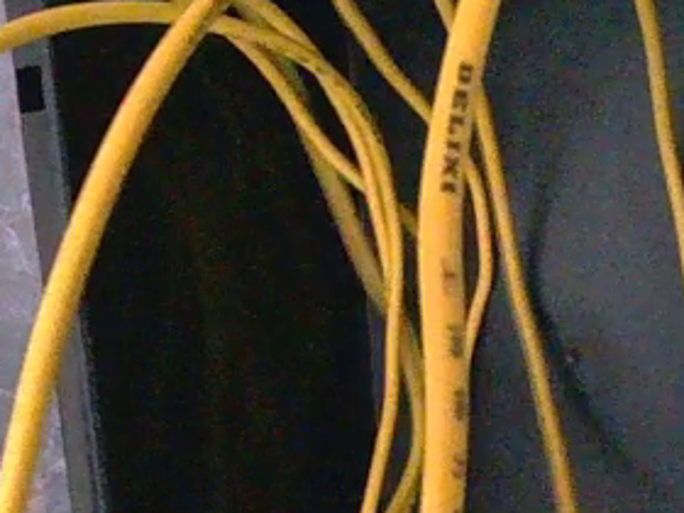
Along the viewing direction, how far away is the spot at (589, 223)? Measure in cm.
18.3 centimetres, roughly.

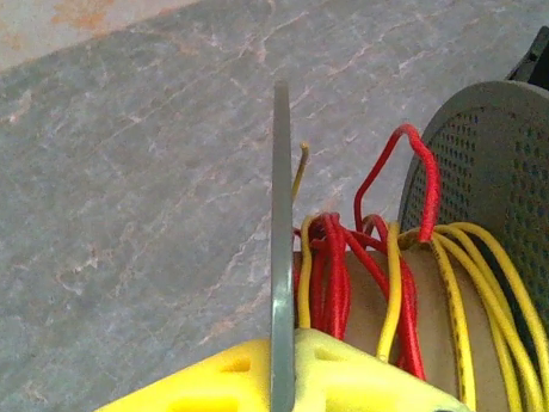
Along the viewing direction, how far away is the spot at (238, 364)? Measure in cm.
8.0 centimetres, roughly.

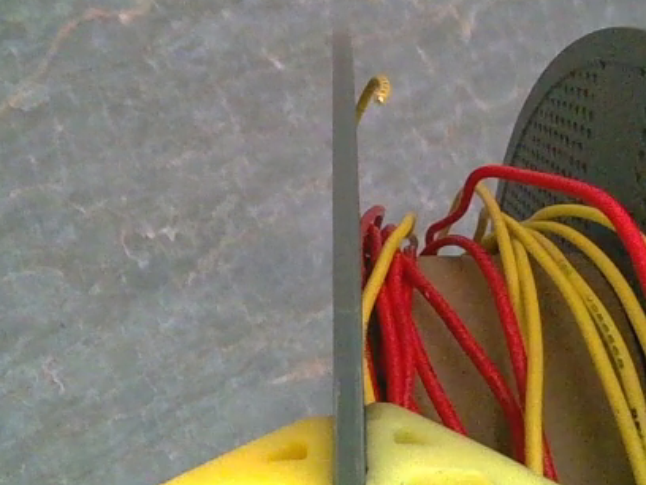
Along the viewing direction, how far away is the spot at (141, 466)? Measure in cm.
37.4 centimetres, roughly.

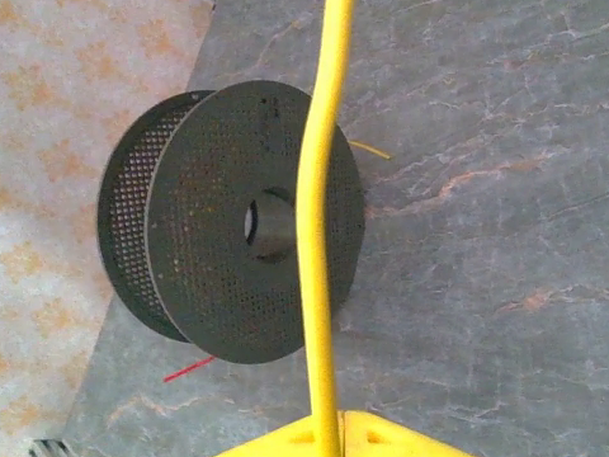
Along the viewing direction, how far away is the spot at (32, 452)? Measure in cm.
73.2 centimetres, roughly.

